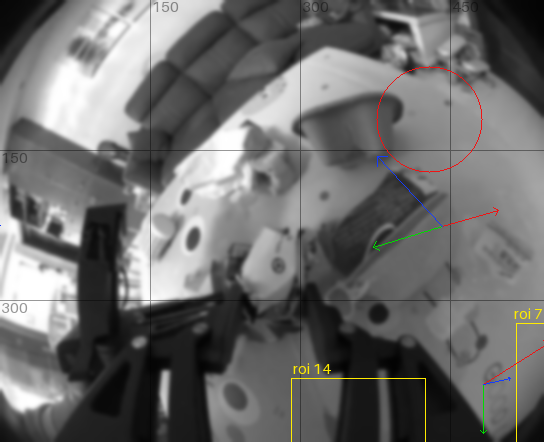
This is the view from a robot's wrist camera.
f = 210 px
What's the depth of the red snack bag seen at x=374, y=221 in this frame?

approx. 12.8 centimetres

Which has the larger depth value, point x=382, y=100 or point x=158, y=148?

point x=158, y=148

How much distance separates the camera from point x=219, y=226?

approx. 29.3 centimetres

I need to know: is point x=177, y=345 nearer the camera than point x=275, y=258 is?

yes

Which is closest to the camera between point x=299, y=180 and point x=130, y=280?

point x=299, y=180

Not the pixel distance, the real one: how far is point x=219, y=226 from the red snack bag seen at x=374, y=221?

approx. 22.0 centimetres

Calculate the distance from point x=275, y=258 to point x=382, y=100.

approx. 13.5 centimetres

